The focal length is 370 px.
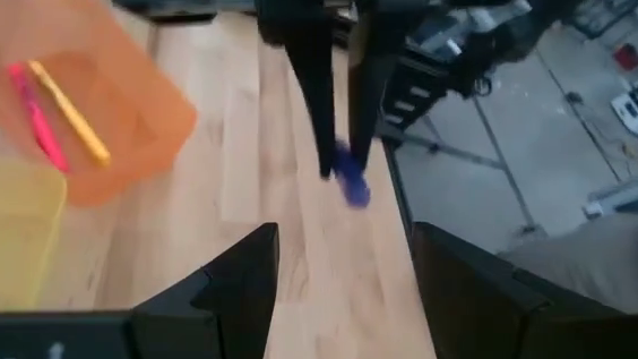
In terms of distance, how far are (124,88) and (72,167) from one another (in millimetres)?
104

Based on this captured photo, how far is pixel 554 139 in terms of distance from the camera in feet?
9.915

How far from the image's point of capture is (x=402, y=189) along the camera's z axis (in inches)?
20.83

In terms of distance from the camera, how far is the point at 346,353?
359mm

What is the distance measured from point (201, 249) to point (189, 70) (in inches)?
9.16

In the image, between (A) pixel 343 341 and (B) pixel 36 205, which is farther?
(A) pixel 343 341

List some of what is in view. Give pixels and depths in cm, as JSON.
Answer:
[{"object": "orange bin", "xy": [76, 96], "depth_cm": 36.1}]

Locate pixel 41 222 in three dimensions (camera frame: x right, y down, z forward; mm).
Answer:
(-224, 35, 290)

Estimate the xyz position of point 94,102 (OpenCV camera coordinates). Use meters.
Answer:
(-0.228, -0.078, 0.366)

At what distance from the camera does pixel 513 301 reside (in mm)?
62

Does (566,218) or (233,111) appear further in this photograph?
(566,218)

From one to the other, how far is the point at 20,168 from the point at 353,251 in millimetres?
318

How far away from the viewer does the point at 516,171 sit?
2.434 metres

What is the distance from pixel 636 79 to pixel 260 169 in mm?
5069

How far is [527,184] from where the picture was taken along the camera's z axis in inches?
95.15

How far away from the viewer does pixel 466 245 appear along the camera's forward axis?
0.290ft

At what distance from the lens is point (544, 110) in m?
3.252

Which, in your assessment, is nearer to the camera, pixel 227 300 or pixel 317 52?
pixel 227 300
